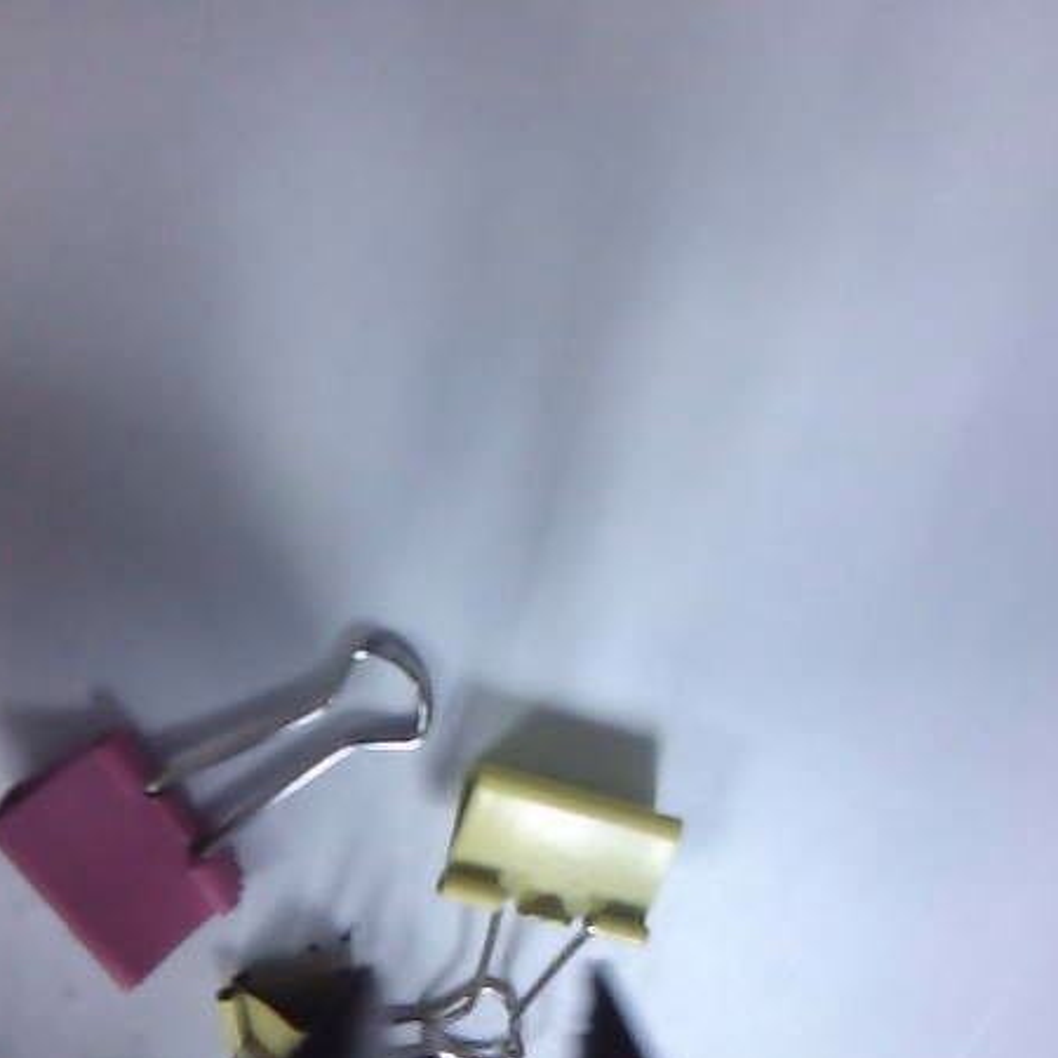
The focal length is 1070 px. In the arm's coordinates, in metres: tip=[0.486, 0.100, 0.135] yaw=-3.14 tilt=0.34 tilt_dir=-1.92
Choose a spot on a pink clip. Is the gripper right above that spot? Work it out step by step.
Pink clip: at (118, 856)
Going straight down, the gripper lands at: (485, 819)
Offset right in the image: about -0.042 m
Offset up in the image: about -0.004 m
Image right, in the arm's axes = (cos(yaw), sin(yaw)) = (cos(-3.14), sin(-3.14)) = (-1.000, -0.002)
Image up, in the arm's axes = (-sin(yaw), cos(yaw)) = (0.002, -1.000)
Move = offset right * image right + offset up * image up = -0.042 * (-1.000, -0.002) + (-0.004) * (0.002, -1.000) = (0.042, 0.004) m
Target = tip + move = (0.486, 0.100) + (0.042, 0.004) = (0.528, 0.104) m
Distance to move = sqrt(0.042^2 + 0.004^2) = 0.042 m
Lined up (within 0.02 m)? 0.042 >= 0.02, so no
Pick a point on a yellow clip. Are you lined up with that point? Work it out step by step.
Yellow clip: at (560, 852)
Going straight down, the gripper lands at: (485, 819)
Offset right in the image: about 0.009 m
Offset up in the image: about -0.004 m
Image right, in the arm's axes = (cos(yaw), sin(yaw)) = (cos(-3.14), sin(-3.14)) = (-1.000, -0.002)
Image up, in the arm's axes = (-sin(yaw), cos(yaw)) = (0.002, -1.000)
Move = offset right * image right + offset up * image up = 0.009 * (-1.000, -0.002) + (-0.004) * (0.002, -1.000) = (-0.009, 0.004) m
Target = tip + move = (0.486, 0.100) + (-0.009, 0.004) = (0.477, 0.104) m
Distance to move = sqrt((-0.009)^2 + 0.004^2) = 0.010 m
Lined up (within 0.02 m)? 0.010 < 0.02, so yes
